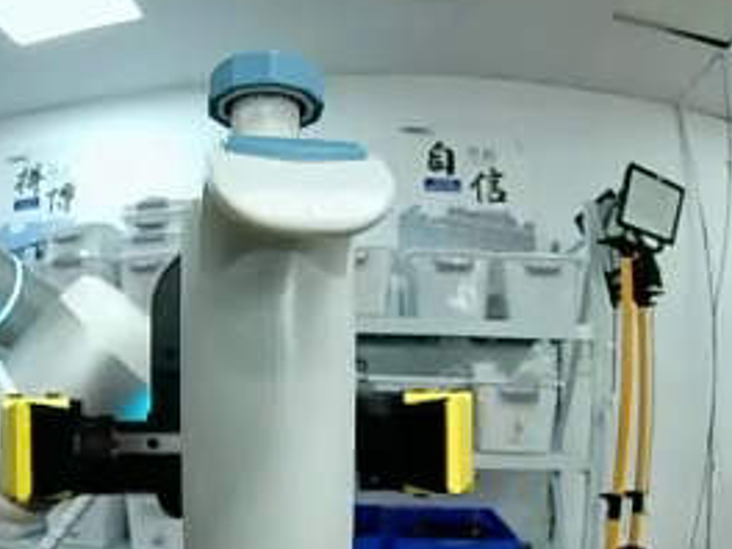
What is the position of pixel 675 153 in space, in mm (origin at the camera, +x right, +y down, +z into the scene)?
(1550, -676, 2617)

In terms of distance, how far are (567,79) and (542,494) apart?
6.203ft

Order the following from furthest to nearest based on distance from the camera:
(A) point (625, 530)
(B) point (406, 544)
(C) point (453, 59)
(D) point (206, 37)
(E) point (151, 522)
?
(C) point (453, 59) > (D) point (206, 37) > (A) point (625, 530) > (E) point (151, 522) > (B) point (406, 544)

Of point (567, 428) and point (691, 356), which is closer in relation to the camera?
point (567, 428)

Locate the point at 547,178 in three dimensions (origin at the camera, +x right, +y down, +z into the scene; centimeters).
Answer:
(82.4, -45.8, 256.2)

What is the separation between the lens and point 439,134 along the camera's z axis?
2.61 meters

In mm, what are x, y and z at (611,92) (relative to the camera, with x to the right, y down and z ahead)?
(1241, -960, 2684)

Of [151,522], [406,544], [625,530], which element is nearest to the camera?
[406,544]

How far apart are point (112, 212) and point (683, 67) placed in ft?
9.03

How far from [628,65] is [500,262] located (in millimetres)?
1319

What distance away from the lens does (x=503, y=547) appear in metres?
1.64

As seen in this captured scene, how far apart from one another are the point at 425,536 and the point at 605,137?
1.99 m

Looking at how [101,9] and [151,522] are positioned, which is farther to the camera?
[101,9]

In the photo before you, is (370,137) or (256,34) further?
(370,137)

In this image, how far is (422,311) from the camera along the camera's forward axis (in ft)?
6.33

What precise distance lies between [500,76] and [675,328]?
138.9cm

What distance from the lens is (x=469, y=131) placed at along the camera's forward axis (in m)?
2.61

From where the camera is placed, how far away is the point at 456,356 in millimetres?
2190

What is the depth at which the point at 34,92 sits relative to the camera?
2.56 m

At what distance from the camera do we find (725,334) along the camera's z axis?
7.907ft

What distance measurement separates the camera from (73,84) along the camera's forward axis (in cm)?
256.7

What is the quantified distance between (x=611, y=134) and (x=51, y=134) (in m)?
2.76

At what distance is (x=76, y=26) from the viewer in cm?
207.8
